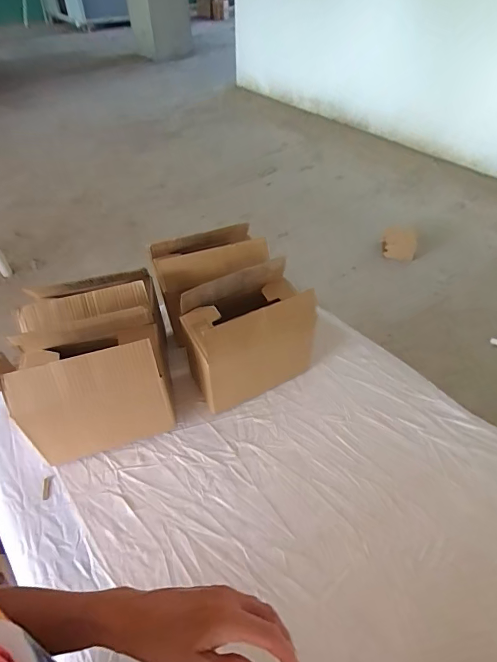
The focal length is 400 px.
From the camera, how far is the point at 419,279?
2.157m

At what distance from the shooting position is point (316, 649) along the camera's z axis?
532 mm

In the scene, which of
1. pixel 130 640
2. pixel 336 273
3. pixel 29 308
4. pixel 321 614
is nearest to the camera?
pixel 130 640

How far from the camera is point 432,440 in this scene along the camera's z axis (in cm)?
73.5

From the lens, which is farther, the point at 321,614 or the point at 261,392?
the point at 261,392

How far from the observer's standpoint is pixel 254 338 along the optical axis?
0.688m

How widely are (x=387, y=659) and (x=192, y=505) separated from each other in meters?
0.342

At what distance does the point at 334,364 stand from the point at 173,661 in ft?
2.095

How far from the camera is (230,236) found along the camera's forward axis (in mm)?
838

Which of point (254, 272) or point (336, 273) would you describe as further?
point (336, 273)

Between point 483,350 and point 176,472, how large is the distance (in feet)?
5.396

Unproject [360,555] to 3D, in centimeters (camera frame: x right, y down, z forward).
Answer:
(17.2, 34.6, 61.0)

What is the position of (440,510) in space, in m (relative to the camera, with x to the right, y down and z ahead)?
(0.314, 0.293, 0.648)

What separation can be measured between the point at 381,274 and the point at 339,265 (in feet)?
0.765

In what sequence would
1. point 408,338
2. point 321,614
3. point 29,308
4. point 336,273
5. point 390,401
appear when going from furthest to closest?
point 336,273 → point 408,338 → point 390,401 → point 29,308 → point 321,614

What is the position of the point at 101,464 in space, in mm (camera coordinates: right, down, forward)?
(-266, 242, 717)

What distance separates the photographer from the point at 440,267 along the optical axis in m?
2.257

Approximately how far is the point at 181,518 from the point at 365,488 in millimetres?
313

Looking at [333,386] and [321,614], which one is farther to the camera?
[333,386]

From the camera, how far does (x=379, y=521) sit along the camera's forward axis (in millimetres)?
642

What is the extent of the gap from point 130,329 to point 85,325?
0.077 metres

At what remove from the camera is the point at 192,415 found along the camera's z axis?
2.587 feet

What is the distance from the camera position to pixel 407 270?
221.4 cm
